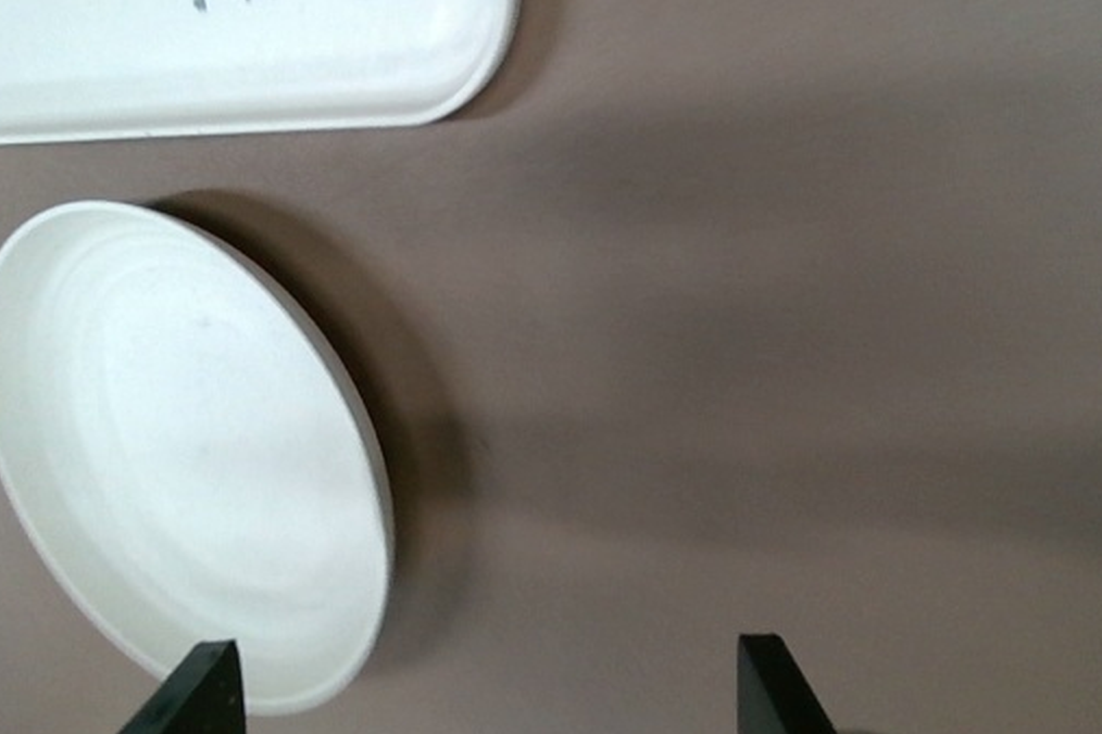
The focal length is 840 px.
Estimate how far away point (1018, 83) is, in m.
0.180
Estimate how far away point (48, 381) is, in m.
0.359
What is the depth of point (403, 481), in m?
0.297
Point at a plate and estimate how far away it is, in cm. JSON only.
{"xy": [181, 439], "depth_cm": 34.2}
